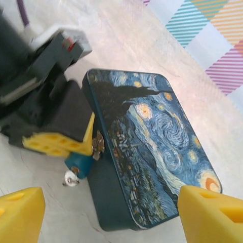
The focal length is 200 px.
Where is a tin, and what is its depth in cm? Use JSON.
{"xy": [151, 152], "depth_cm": 20.7}
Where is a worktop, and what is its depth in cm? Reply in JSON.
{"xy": [9, 172], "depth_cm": 20.9}
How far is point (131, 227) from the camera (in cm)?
17.3
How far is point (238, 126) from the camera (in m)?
0.460
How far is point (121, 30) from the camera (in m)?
0.444
